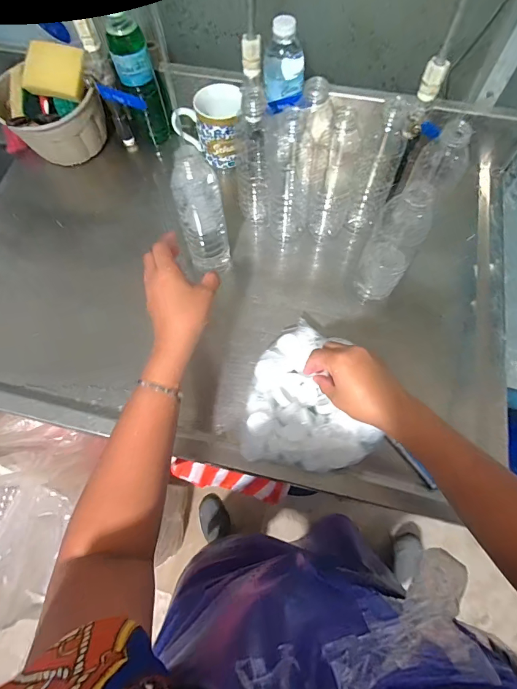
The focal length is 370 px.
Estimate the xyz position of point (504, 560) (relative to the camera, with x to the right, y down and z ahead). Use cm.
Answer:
(22.7, 20.0, 33.8)

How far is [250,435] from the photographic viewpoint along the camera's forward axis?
1.519 ft

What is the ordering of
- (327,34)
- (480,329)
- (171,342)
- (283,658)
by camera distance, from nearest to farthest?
(283,658) → (171,342) → (480,329) → (327,34)

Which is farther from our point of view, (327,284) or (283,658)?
(327,284)

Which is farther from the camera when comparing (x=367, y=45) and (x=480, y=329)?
(x=367, y=45)

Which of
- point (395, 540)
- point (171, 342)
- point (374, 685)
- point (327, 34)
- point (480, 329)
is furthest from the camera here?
point (395, 540)

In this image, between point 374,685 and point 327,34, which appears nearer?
point 374,685

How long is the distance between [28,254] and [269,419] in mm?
686

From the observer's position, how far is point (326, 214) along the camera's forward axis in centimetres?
60.4

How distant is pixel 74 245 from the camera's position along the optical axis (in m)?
0.833

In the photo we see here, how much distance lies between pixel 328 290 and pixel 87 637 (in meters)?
0.589

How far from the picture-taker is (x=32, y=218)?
77.9 centimetres

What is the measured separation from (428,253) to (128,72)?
0.598m

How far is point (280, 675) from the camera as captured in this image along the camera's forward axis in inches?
7.86

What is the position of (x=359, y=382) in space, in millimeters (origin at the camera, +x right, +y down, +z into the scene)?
(107, 41, 388)

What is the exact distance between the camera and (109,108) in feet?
2.111

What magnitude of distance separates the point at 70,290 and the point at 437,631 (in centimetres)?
89.0

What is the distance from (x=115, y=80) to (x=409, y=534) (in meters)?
1.384

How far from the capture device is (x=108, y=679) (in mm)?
193

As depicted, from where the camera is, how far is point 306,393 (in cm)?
50.8

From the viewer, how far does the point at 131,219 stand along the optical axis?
2.671ft

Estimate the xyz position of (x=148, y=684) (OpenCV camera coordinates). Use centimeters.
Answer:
(-5.7, 17.6, 18.9)

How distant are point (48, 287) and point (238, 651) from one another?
2.709 ft
